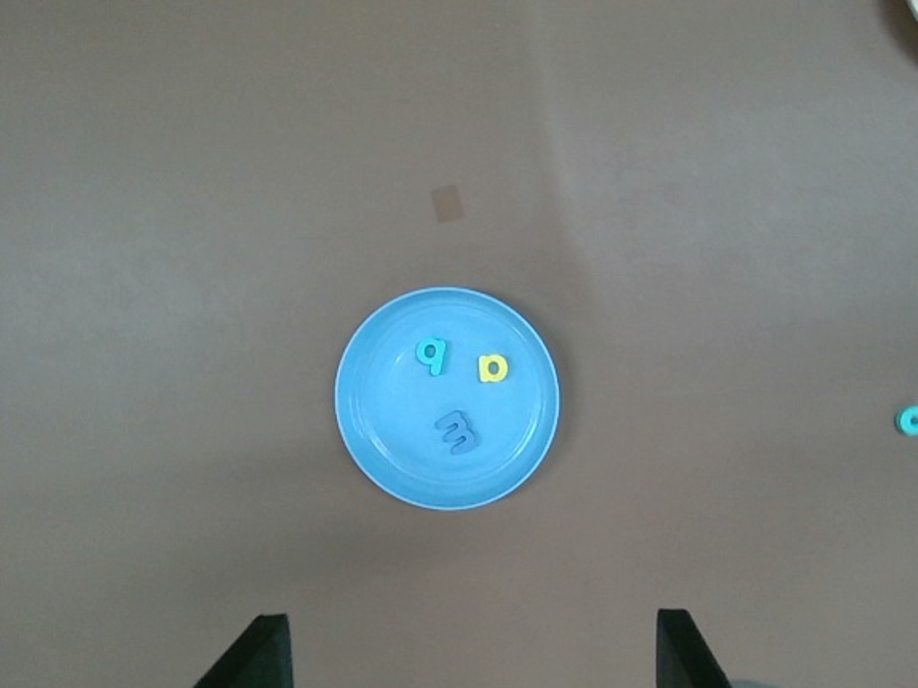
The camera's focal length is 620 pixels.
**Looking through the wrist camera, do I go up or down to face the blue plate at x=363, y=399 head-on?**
up

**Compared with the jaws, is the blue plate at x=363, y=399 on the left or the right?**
left

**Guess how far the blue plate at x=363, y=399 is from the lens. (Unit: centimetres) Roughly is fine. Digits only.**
56

